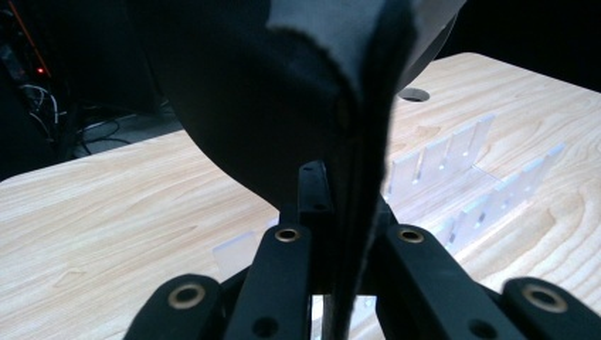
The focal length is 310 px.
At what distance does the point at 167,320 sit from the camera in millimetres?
52

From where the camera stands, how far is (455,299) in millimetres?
55
